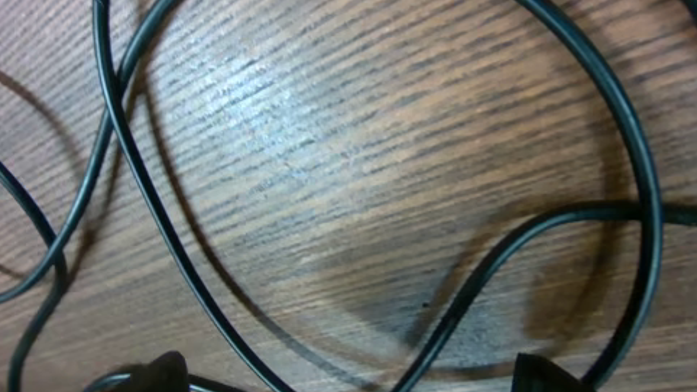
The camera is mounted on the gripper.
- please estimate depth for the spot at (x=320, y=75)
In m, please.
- It's about 0.103 m away.
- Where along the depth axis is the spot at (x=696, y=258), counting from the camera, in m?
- That's 0.087 m.
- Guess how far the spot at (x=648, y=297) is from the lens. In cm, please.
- 9.0 cm or so.
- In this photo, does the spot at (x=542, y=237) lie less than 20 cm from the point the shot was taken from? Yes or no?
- yes
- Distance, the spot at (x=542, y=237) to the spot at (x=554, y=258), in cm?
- Best guess: 0.5 cm.
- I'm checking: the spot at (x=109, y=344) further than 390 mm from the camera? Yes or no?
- no
